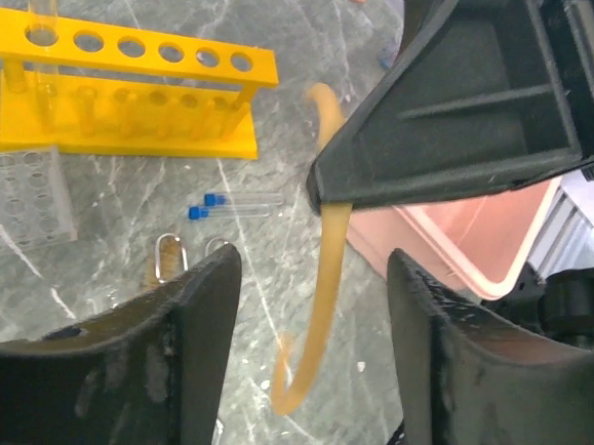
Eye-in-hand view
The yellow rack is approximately 11.4 cm in width.
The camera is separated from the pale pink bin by 53.2 cm.
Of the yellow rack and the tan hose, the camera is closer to the tan hose.
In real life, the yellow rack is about 26.7 cm long.
